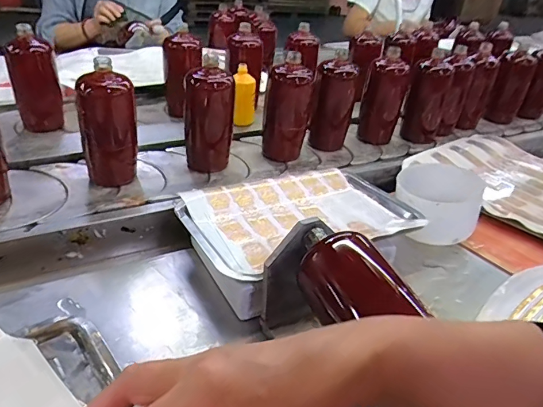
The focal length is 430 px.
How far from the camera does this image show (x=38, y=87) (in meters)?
0.825

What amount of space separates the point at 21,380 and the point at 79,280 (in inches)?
6.26

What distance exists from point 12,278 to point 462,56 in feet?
3.297

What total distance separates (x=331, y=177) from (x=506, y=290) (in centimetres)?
30.3

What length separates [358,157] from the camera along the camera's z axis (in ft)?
2.917

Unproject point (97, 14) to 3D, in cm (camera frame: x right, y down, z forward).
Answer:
(-54.1, -59.0, 135.3)

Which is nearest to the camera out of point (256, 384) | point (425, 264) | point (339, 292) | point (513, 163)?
point (256, 384)

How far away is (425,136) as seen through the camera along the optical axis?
102.2cm

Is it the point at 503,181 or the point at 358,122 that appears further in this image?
the point at 358,122

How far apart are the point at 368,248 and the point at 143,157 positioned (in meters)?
0.526

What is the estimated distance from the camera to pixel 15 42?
783 millimetres

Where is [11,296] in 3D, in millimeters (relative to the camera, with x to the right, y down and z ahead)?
(-307, 110, 509)

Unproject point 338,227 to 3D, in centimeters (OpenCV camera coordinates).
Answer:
(9.3, 3.3, 60.8)

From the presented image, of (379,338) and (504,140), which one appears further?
(504,140)

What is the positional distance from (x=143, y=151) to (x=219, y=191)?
25.4 cm

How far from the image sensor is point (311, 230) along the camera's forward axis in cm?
44.8

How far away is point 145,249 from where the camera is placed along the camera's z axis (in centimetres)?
63.3

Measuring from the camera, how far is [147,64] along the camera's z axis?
1.193 meters

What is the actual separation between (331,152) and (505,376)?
27.29 inches

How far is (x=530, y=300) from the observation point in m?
0.561

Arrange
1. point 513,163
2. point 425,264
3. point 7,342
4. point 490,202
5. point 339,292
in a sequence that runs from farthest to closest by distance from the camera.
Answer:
point 513,163
point 490,202
point 425,264
point 7,342
point 339,292

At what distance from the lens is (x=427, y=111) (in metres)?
1.055

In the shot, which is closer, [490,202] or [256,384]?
[256,384]
